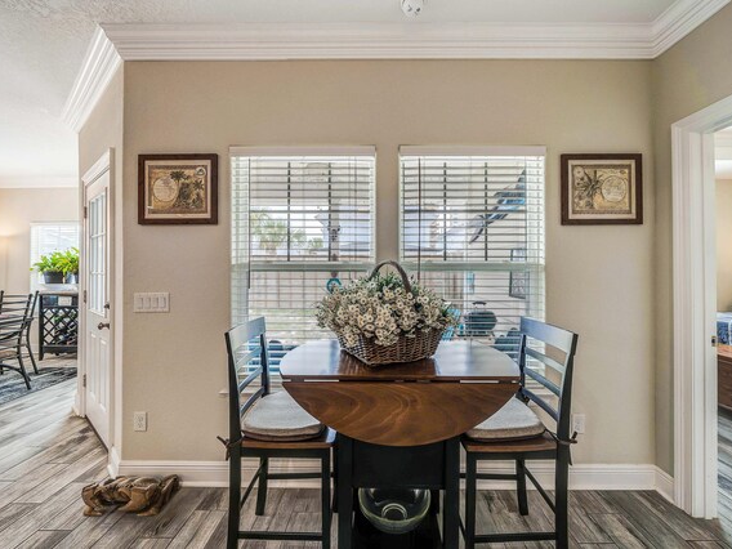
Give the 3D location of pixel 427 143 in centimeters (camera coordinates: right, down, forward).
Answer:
(35, -73, 214)

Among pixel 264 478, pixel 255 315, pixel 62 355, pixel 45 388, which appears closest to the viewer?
pixel 264 478

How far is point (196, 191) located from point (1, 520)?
73.6 inches

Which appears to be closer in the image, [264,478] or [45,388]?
[264,478]

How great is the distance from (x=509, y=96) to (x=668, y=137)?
853mm

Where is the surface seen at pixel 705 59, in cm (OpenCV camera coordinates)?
(162, -102, 177)

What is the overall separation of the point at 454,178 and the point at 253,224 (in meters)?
1.18

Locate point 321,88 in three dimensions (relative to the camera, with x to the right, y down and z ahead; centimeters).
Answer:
(-25, -105, 217)

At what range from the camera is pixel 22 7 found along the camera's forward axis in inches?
78.2

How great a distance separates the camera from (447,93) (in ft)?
7.01

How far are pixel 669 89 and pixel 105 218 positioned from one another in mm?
3484

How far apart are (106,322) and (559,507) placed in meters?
2.74

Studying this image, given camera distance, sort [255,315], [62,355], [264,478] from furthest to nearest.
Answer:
[62,355], [255,315], [264,478]

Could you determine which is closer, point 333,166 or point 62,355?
point 333,166

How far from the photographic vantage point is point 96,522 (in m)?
1.90

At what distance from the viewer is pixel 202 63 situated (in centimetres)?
219

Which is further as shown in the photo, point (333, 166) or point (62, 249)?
point (62, 249)

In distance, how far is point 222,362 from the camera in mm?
2185

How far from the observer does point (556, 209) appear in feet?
6.94

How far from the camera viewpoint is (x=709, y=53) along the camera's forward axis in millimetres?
1748

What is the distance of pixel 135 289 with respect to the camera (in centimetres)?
221

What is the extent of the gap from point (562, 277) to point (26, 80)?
12.2ft

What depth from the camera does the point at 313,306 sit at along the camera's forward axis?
221cm
